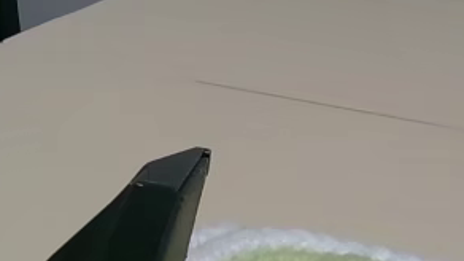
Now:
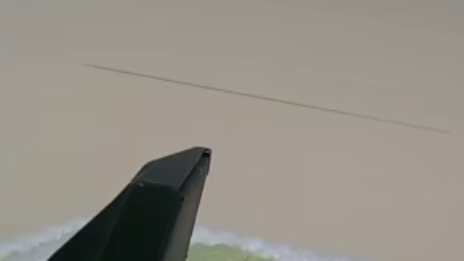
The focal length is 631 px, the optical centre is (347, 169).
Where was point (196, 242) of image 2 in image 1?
[325, 252]
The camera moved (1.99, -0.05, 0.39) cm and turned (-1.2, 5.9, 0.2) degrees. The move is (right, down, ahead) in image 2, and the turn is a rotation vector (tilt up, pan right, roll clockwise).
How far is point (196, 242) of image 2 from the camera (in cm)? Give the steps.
In image 1: (325, 252)
Lens distortion: small
Corrected for the turn = (325, 252) rotated by (1.2, -5.9, -0.2) degrees = (260, 239)
Shift in x = 260 - 196 = 64 px
Pixels from centre = 260 - 347 = -87 px
Depth = (focal length * move right - pixels from centre * move ahead) / shift = (631 * 1.99 - (-87) * 0.39) / 64 = (1255.69 - (-33.93)) / 64 = 1289.62 / 64 = 20.2 cm
